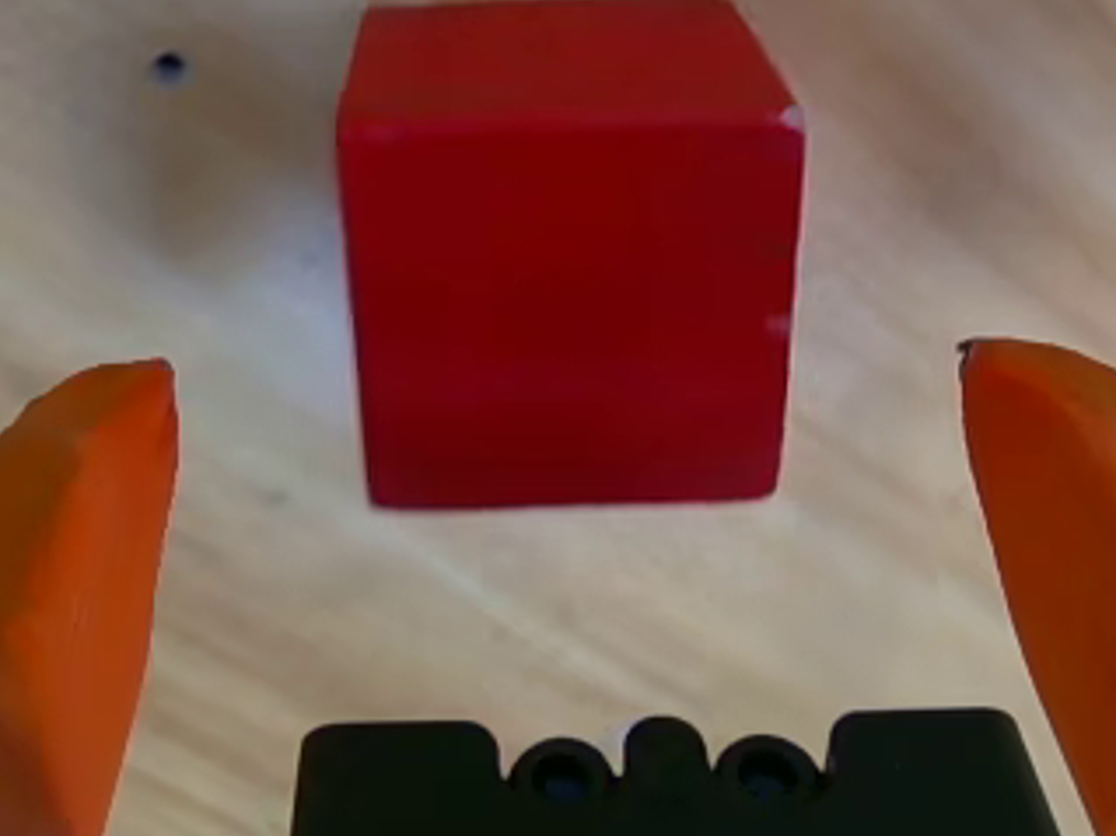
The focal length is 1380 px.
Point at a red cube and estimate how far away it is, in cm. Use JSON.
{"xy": [568, 250], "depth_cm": 12.1}
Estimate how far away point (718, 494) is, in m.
0.133
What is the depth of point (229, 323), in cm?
17.0
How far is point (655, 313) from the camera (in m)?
0.123
